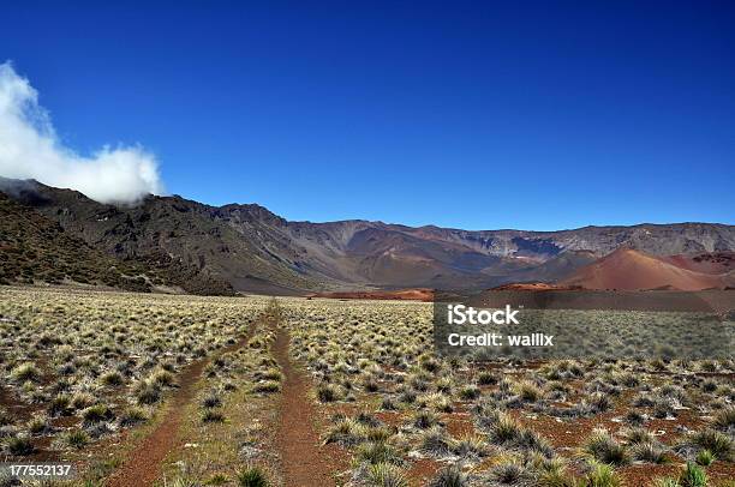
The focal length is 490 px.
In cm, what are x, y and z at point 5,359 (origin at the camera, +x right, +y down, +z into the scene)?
(-1276, 408, 1733)

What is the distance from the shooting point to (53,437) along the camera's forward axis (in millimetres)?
10234

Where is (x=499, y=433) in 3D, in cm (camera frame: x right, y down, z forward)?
(271, 392, 1013)

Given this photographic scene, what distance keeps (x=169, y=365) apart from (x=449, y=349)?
13322 mm

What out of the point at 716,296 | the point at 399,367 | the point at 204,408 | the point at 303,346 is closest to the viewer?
the point at 204,408

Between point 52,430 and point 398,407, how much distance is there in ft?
27.0

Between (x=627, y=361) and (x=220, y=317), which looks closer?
(x=627, y=361)

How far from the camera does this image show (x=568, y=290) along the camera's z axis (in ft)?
147

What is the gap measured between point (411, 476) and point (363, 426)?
9.83 feet

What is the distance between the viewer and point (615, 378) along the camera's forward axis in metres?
16.6

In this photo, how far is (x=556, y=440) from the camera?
10.2 meters

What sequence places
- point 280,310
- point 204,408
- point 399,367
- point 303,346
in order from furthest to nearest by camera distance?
point 280,310, point 303,346, point 399,367, point 204,408

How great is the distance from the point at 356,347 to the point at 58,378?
13433 millimetres

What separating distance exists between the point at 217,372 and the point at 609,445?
1350cm

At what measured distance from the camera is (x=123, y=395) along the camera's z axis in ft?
46.1

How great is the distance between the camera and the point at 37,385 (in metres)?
14.3

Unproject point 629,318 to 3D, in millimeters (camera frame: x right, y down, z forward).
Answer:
(20561, 5881, 38531)

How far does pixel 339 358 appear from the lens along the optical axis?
2122cm

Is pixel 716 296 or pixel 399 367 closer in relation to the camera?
pixel 399 367

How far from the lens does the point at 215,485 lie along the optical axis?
7.97 metres

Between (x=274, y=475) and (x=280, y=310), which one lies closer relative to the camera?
(x=274, y=475)

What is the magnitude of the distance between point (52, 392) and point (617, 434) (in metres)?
14.4

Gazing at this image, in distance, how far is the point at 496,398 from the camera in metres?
14.2
